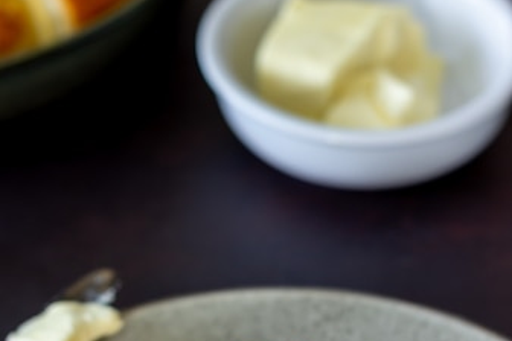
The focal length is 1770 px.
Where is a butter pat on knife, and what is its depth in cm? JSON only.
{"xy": [63, 334], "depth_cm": 58.1}
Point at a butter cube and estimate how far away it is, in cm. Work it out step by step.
Location: (348, 63)
Endpoints: (259, 44), (439, 81)
Size in the image = √((439 − 259)² + (81 − 44)²) = 184 px
Physical size ≈ 7.0 cm
Distance from the camera = focal length × physical size / size in the image = 1770 × 7.0 / 184 = 67.3 cm
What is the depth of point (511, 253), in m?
0.657
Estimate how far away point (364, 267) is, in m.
0.655
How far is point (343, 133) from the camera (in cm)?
64.4
